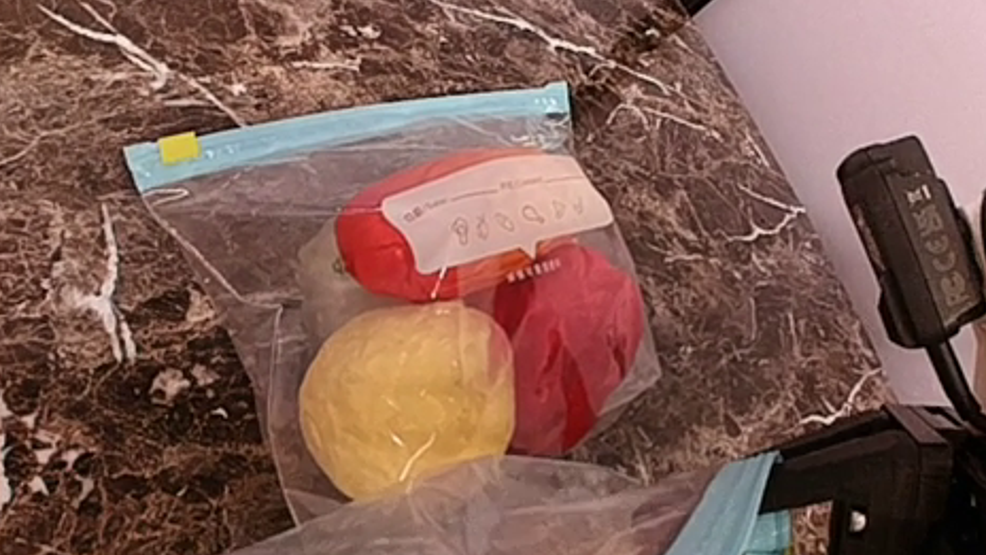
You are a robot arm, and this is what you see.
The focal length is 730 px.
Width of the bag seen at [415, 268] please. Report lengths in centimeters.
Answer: about 16.5 centimeters
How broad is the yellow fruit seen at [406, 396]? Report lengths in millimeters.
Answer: about 77 millimeters
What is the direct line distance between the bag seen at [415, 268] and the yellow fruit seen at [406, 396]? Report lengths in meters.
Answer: about 0.042 meters
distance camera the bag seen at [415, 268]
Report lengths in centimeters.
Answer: about 23.3 centimeters
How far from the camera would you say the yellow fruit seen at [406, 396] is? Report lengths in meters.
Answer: about 0.227 meters
